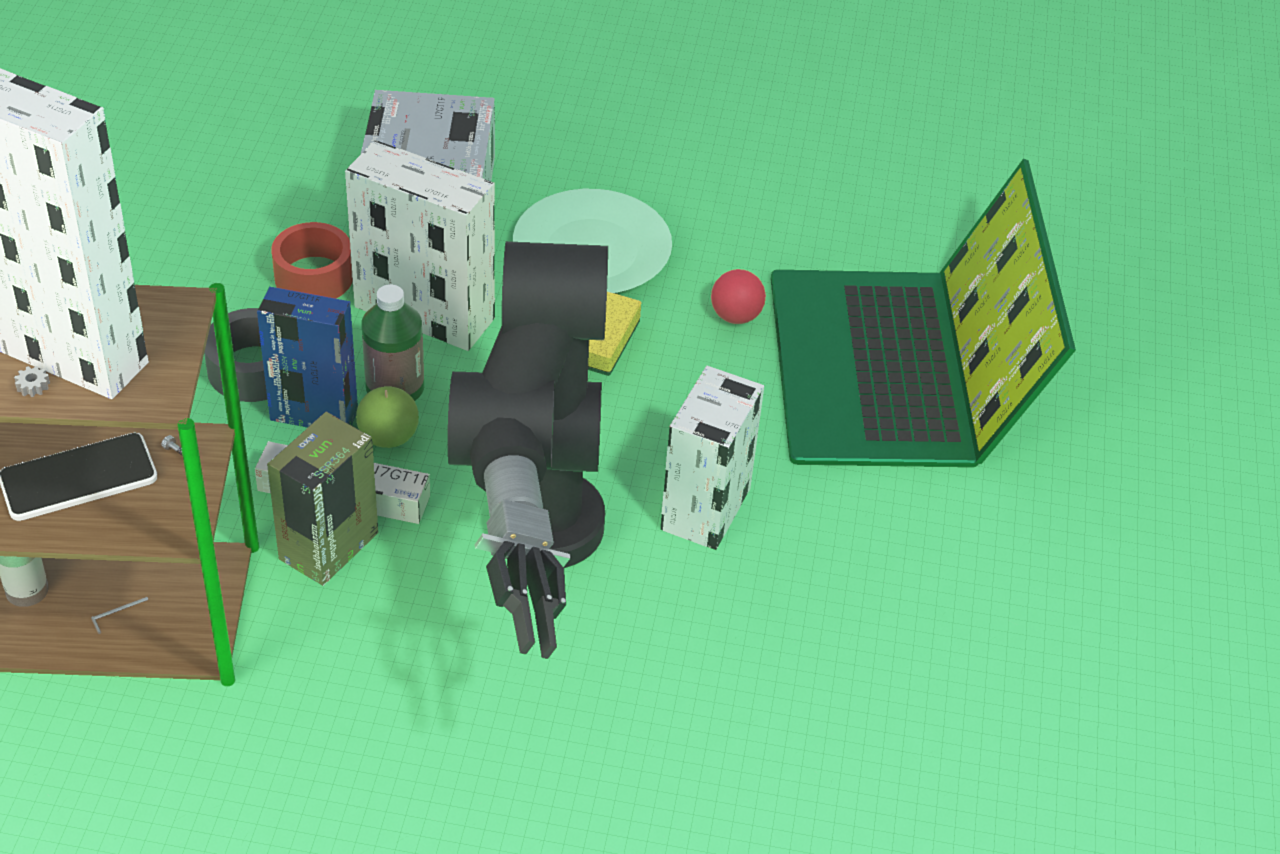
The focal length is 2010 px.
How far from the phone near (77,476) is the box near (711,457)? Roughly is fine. 0.6 m
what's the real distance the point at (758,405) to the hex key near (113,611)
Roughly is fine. 0.7 m
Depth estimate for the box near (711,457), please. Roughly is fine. 2.1 m
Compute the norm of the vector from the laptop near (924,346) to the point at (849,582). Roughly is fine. 0.4 m
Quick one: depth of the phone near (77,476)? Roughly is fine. 2.0 m
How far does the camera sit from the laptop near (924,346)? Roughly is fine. 2.4 m
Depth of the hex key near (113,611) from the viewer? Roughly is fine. 2.1 m
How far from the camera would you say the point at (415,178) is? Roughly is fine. 2.3 m
